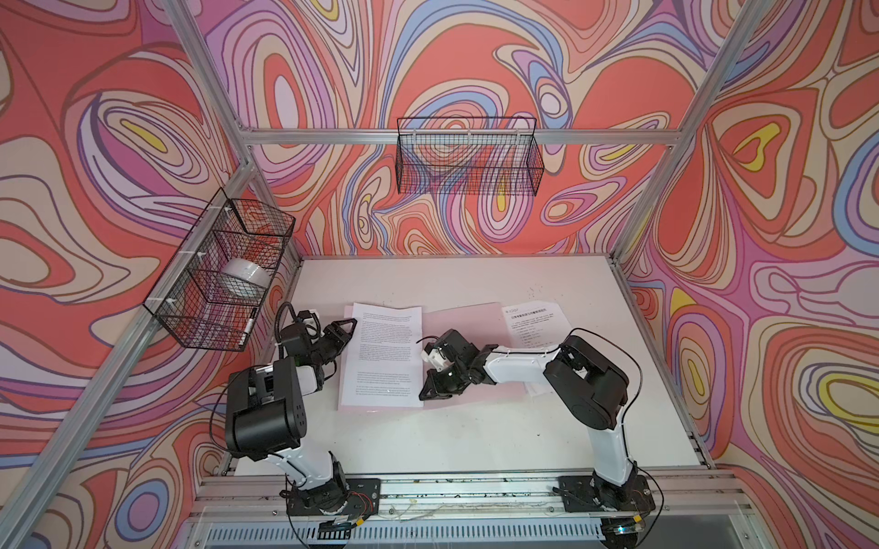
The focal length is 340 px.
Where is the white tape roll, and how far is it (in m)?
(239, 275), 0.720 m
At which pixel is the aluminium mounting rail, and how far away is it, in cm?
(713, 494), 76.7 cm
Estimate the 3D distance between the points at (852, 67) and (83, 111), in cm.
123.9
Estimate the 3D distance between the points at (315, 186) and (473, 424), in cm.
84.9
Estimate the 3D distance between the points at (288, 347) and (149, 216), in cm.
36.0
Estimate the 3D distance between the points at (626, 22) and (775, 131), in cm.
39.4
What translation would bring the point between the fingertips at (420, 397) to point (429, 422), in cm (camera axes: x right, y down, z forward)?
2.4, 5.6, -2.8
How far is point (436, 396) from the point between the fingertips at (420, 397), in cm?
10.3
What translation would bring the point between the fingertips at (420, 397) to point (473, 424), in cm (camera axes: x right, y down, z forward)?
13.6, 5.9, -3.5
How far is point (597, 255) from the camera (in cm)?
128.7
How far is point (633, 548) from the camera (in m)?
0.691
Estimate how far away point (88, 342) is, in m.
0.539
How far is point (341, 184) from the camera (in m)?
1.060
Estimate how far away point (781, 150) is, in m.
0.663
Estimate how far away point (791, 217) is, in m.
0.646
